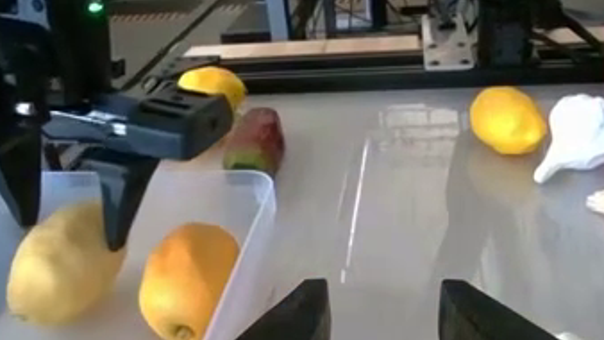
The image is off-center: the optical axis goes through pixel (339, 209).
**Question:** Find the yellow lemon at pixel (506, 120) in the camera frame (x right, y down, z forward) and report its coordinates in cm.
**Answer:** (13.0, -6.8, 44.5)

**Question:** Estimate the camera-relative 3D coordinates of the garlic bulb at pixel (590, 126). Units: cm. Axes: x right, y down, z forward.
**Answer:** (17.8, -5.9, 40.8)

